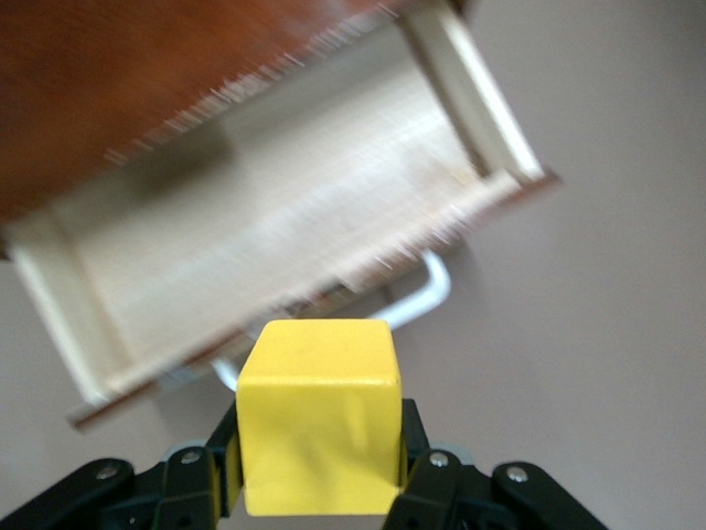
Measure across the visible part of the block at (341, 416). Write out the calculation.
Actual size ~ 5.0 cm
Endpoints: (238, 421), (402, 414)
Size in pixels = sqrt((402 - 238)**2 + (421 - 414)**2) = 164 px
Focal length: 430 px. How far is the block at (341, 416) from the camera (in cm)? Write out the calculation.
Distance = focal length * actual size / size in pixels = 430 * 5.0 / 164 = 13.1 cm
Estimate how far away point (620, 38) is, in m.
0.442
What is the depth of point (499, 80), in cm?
44.3
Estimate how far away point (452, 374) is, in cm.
43.3
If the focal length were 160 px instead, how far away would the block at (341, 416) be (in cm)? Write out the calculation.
Distance = focal length * actual size / size in pixels = 160 * 5.0 / 164 = 4.9 cm
